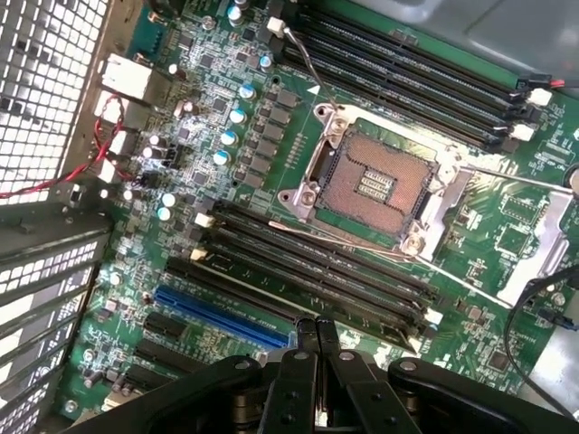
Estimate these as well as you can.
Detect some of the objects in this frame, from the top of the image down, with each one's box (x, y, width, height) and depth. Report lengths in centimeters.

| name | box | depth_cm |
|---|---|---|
| green motherboard | [54, 0, 525, 420] | 21.5 |
| black memory slot | [307, 9, 205, 93] | 20.3 |
| black memory slot | [303, 29, 202, 94] | 20.6 |
| black memory slot | [308, 40, 196, 94] | 20.5 |
| black memory slot | [285, 47, 213, 97] | 20.5 |
| black memory slot | [284, 48, 204, 100] | 20.6 |
| metal CPU socket | [318, 132, 119, 104] | 21.5 |
| black memory slot | [220, 214, 208, 97] | 22.2 |
| black memory slot | [205, 239, 213, 87] | 22.3 |
| black memory slot | [212, 249, 214, 103] | 21.7 |
| black memory slot | [166, 258, 137, 64] | 21.9 |
| blue expansion slot | [154, 285, 134, 63] | 22.3 |
| black memory slot | [143, 312, 43, 27] | 22.5 |
| black memory slot | [134, 338, 71, 35] | 22.9 |
| black memory slot | [125, 364, 48, 28] | 23.4 |

